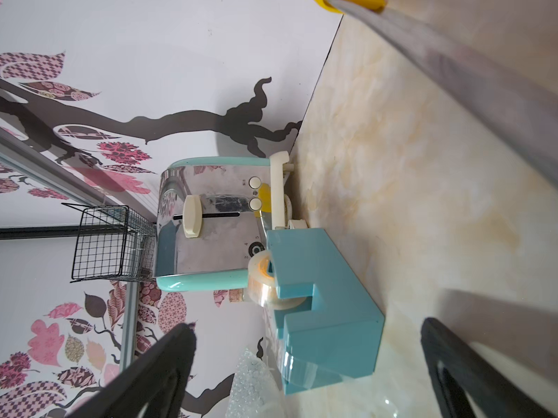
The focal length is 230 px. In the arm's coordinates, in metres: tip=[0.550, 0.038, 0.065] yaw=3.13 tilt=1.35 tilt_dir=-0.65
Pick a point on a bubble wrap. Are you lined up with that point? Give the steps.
Bubble wrap: at (256, 396)
Spot straight below the gripper: (421, 324)
Gap right in the image ~ -0.324 m
Gap up in the image ~ -0.194 m
Image right, in the arm's axes = (cos(yaw), sin(yaw)) = (cos(3.13), sin(3.13)) = (-1.000, 0.012)
Image up, in the arm's axes = (-sin(yaw), cos(yaw)) = (-0.012, -1.000)
Move = gap right * image right + gap up * image up = -0.324 * (-1.000, 0.012) + (-0.194) * (-0.012, -1.000) = (0.326, 0.190) m
New position = tip + move = (0.550, 0.038) + (0.326, 0.190) = (0.876, 0.228) m
Length of the move = sqrt(0.326**2 + 0.190**2) = 0.377 m
Lined up (within 0.02 m)? 0.377 >= 0.02, so no
